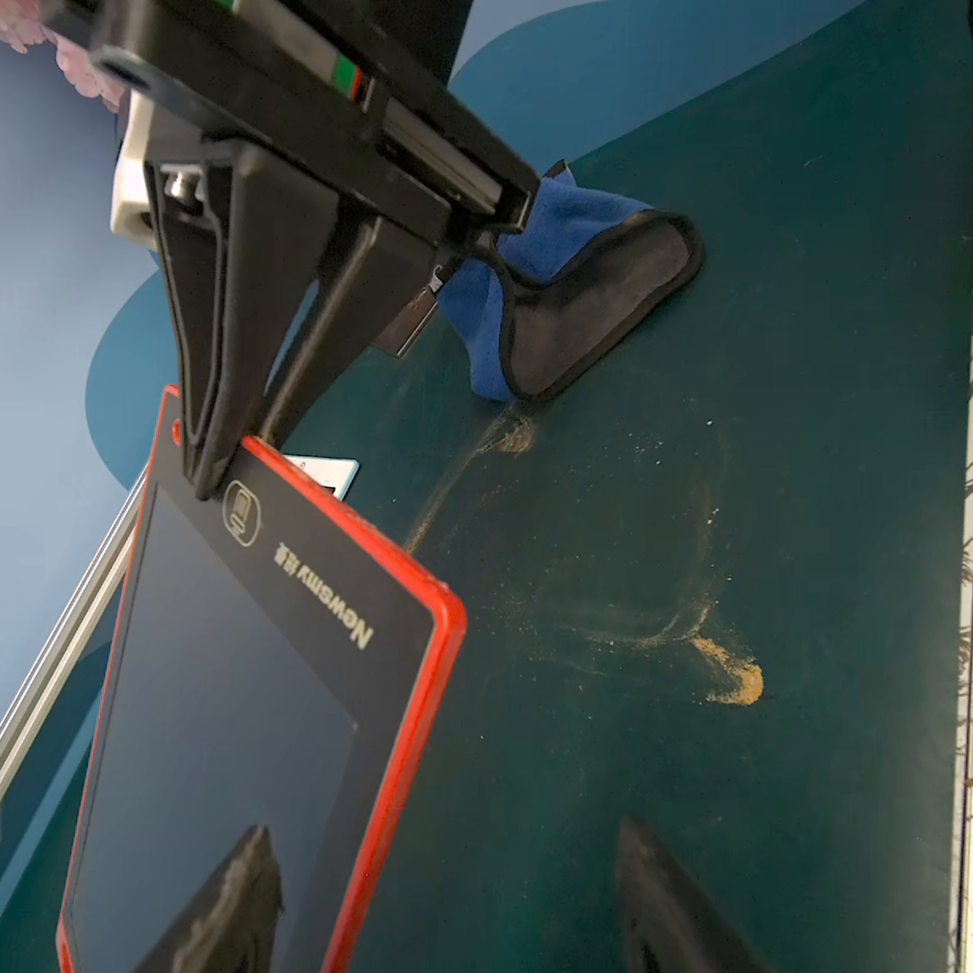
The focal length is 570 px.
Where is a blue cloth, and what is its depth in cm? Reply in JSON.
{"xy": [570, 310], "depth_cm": 39.6}
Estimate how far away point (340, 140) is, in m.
0.102
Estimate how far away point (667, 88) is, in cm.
47.5
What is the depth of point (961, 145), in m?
0.290
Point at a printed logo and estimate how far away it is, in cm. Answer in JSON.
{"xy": [239, 511], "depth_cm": 13.4}
